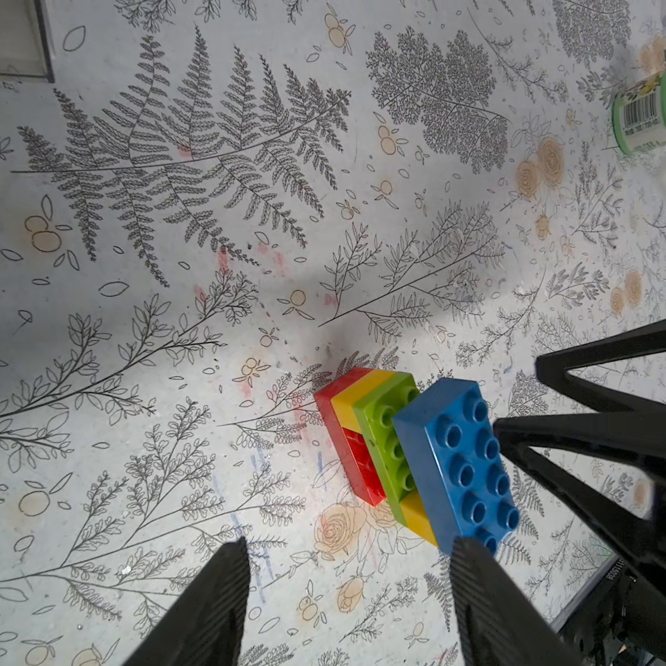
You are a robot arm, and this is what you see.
Looking at this image, if the gripper moves 200 millimetres forward, will the fingertips travel beyond the small yellow plastic brick located at [358, 390]? Return a boolean. True
Is the blue brick located at [444, 425] at a distance of at most 90 millimetres from the gripper's fingertips, in a straight line? Return a boolean. True
